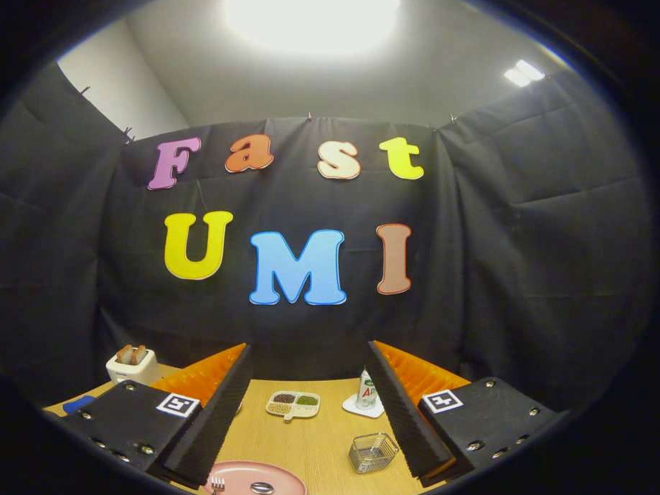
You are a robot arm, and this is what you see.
(1) Please compare pixel 486,345 and pixel 416,88 and say which is nearer to the camera.
Solution: pixel 486,345
(2) Depth reading at pixel 403,184?
Solution: 89.0cm
(3) Looking at this photo, what's the depth of pixel 267,161?
Solution: 83.5cm
(4) At what distance from the camera does pixel 393,92 appear?
Solution: 128.6cm
(5) So is pixel 227,287 further from the camera than 40cm, would you say?
Solution: yes
(6) I'd like the distance from the camera to pixel 464,201.
Solution: 85.1cm
